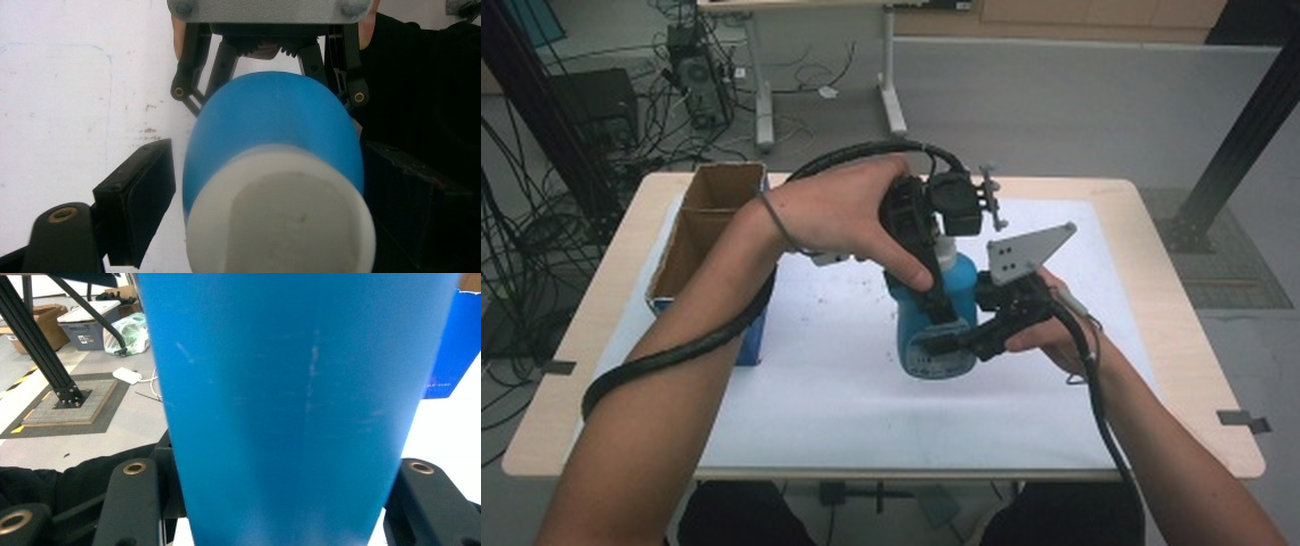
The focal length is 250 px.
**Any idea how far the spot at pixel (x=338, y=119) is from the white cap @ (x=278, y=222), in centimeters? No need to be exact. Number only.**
5

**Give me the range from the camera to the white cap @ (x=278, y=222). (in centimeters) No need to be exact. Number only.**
7

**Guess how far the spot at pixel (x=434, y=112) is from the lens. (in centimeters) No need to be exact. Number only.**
35

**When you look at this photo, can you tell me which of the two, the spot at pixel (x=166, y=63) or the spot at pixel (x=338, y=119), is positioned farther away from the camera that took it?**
spot at pixel (x=166, y=63)

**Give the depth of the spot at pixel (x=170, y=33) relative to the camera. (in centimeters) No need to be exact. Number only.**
35

